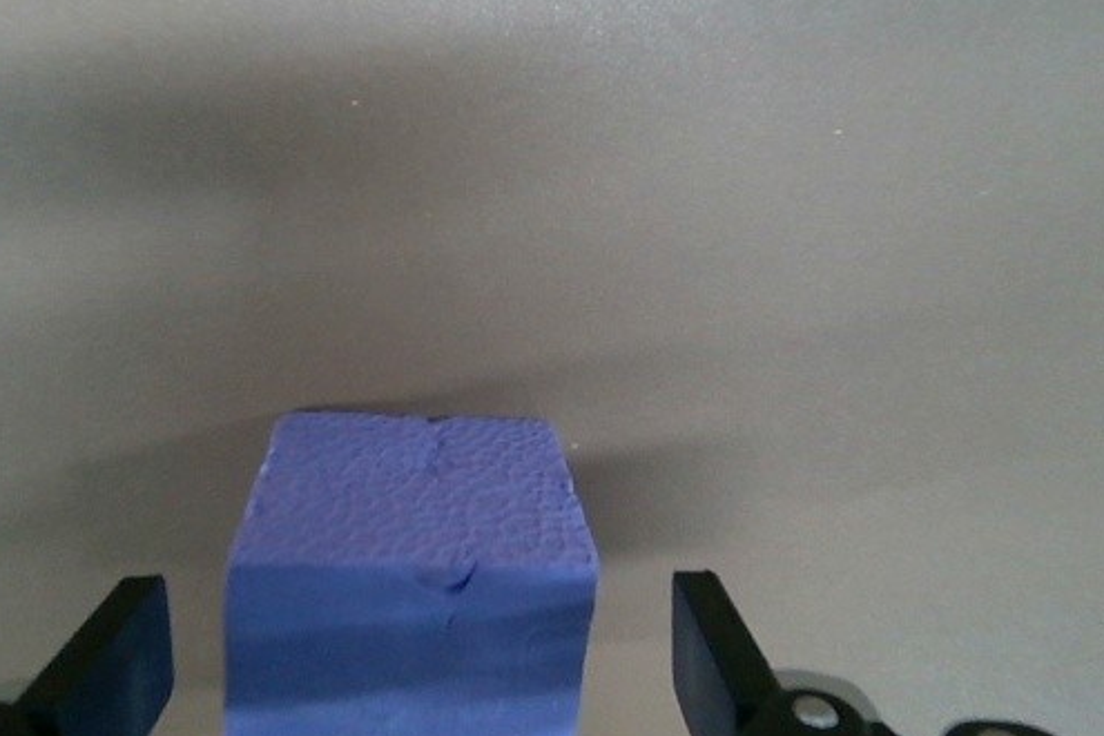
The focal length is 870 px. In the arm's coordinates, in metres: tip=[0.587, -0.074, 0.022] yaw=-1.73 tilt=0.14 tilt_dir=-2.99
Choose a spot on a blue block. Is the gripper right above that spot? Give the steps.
Blue block: at (413, 567)
Where the gripper would land: (423, 585)
Offset right in the image ≈ 0.000 m
Offset up in the image ≈ 0.029 m
Image right, in the arm's axes = (cos(yaw), sin(yaw)) = (cos(-1.73), sin(-1.73)) = (-0.159, -0.987)
Image up, in the arm's axes = (-sin(yaw), cos(yaw)) = (0.987, -0.159)
Move = offset right × image right + offset up × image up = 0.000 × (-0.159, -0.987) + 0.029 × (0.987, -0.159) = (0.029, -0.005) m
Target = tip + move = (0.587, -0.074) + (0.029, -0.005) = (0.616, -0.079) m
Distance to move = √(0.029² + (-0.005)²) = 0.029 m
Lined up (within 0.02 m)? 0.029 ≥ 0.02, so no
